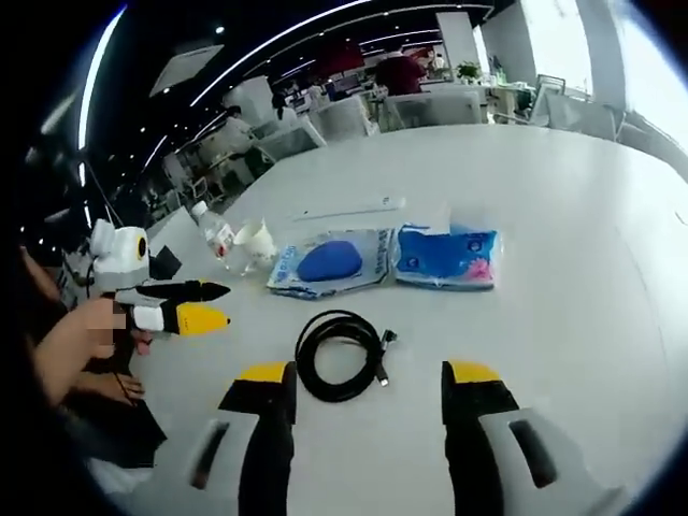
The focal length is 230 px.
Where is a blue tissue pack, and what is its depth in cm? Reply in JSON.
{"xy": [449, 256], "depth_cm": 28.4}
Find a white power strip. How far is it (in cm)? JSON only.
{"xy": [350, 210], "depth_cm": 49.4}
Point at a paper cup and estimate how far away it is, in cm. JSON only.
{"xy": [256, 241], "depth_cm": 38.5}
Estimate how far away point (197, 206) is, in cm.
35.4
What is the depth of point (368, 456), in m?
0.173
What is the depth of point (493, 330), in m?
0.226
